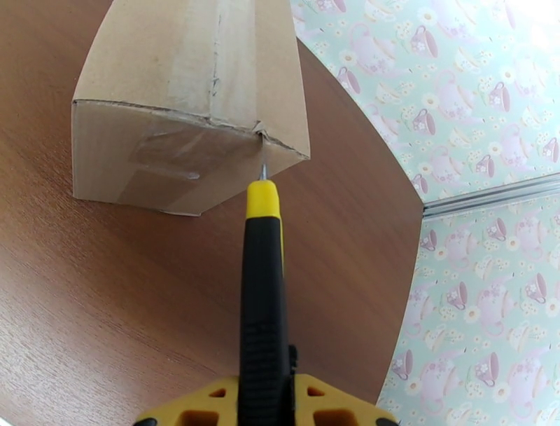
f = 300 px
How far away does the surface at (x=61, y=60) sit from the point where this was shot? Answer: around 0.208m
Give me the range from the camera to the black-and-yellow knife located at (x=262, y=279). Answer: around 0.089m
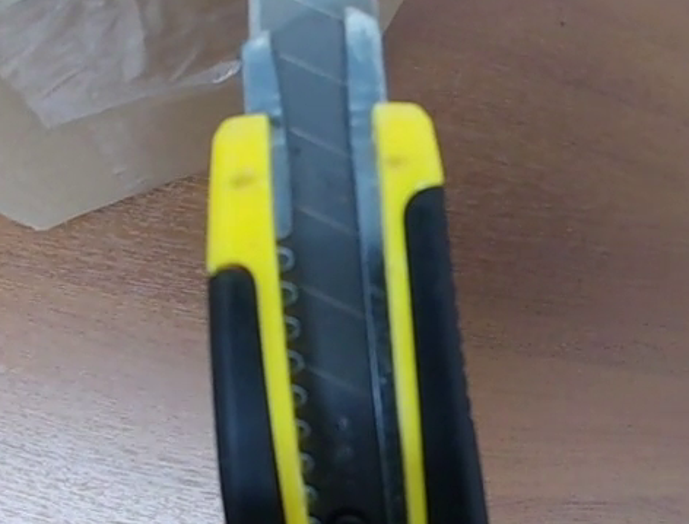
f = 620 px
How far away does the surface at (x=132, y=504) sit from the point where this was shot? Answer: around 0.227m
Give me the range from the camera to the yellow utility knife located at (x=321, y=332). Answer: around 0.071m
